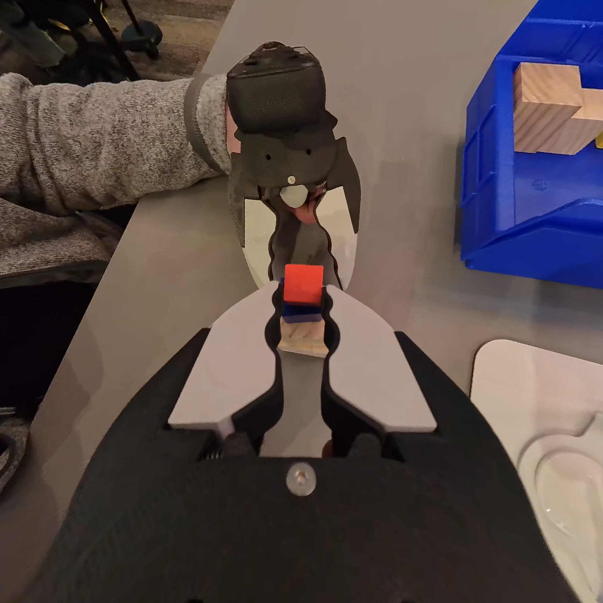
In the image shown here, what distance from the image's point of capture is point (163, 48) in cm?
157.2

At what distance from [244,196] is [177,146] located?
0.12 meters

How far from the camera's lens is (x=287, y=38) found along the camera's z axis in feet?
1.25

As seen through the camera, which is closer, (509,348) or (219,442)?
(219,442)

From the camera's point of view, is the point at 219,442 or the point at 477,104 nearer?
the point at 219,442

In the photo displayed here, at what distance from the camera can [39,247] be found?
11.53 inches

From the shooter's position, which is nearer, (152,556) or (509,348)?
(152,556)

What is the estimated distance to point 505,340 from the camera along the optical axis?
0.25 metres

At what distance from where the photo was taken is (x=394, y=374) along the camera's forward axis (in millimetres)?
77

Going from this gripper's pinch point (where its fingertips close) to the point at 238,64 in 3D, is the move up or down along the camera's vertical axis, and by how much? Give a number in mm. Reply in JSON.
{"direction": "up", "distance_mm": 97}

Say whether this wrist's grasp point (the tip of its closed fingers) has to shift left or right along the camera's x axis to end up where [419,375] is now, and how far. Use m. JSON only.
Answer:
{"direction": "right", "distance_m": 0.036}

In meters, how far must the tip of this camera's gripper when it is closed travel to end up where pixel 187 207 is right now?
0.24

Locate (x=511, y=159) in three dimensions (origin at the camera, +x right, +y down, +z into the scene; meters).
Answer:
(0.179, -0.122, 0.216)

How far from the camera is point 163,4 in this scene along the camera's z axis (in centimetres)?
167.9

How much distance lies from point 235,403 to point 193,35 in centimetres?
237.8

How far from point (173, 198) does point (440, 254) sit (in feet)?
1.06

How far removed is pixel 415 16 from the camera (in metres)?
0.38

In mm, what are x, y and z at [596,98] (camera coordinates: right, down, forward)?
(280, -192, 240)

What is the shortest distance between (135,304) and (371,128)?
1.176 feet

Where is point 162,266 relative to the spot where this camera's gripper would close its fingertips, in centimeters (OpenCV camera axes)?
(-15.9, -3.2, 14.4)

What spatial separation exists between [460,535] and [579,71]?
0.39m

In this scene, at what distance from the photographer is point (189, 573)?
3.9 centimetres

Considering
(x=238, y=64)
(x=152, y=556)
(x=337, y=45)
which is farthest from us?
(x=337, y=45)

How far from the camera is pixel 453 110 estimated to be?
0.33 metres

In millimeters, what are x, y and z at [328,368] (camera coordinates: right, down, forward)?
(9, 21, 79)

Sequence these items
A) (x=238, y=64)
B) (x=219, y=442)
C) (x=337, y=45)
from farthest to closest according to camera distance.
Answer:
1. (x=337, y=45)
2. (x=238, y=64)
3. (x=219, y=442)

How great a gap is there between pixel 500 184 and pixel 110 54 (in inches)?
81.54
